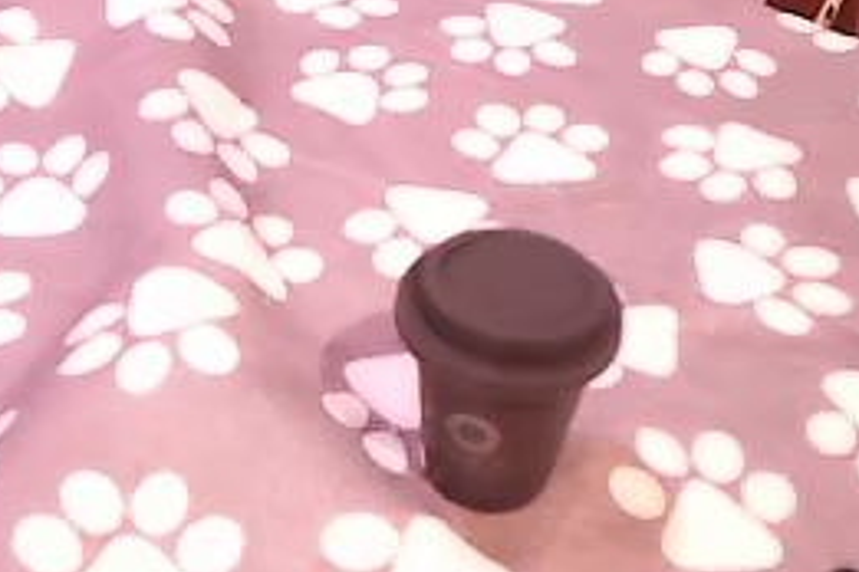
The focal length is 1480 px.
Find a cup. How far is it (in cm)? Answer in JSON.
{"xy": [505, 317], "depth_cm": 22.2}
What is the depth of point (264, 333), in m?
0.267
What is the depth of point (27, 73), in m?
0.330
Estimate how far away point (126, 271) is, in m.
0.275
